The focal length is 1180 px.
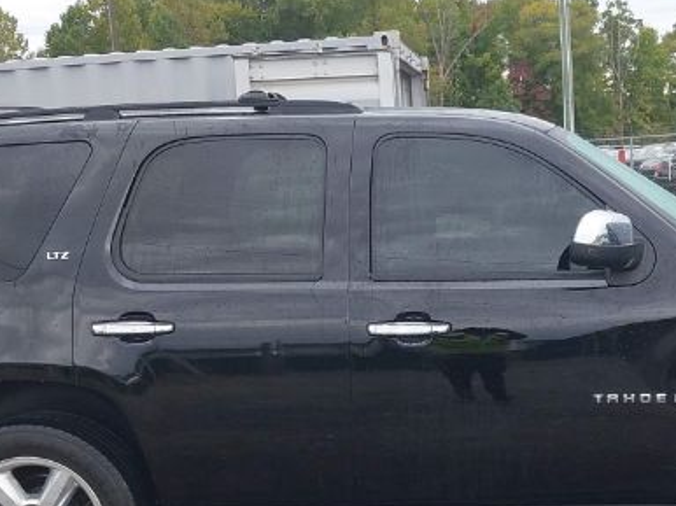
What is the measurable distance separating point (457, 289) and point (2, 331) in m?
1.65

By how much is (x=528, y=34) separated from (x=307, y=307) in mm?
57116

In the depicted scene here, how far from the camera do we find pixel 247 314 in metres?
4.25

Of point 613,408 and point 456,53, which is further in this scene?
point 456,53

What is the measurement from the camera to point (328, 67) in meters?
9.86

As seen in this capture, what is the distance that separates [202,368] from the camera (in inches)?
167

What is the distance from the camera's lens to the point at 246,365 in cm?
423

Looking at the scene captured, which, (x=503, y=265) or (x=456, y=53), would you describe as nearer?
(x=503, y=265)

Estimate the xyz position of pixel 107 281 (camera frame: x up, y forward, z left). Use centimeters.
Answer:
(-11, 436, 83)

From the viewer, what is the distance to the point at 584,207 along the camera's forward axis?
422 centimetres

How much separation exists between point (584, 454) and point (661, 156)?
97.0 feet

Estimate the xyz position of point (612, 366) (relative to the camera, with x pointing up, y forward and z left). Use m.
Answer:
(-0.40, 4.08, -0.96)

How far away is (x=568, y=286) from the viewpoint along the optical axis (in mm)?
4146

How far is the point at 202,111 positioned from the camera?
463 centimetres

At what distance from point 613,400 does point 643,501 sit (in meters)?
0.44

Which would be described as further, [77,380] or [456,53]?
[456,53]

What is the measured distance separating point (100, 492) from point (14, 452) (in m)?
0.35

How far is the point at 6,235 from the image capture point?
450 cm

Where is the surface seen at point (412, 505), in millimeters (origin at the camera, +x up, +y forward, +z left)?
(-931, 4295, -274)

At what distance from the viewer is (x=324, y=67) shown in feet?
32.3

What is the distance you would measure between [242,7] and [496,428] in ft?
239
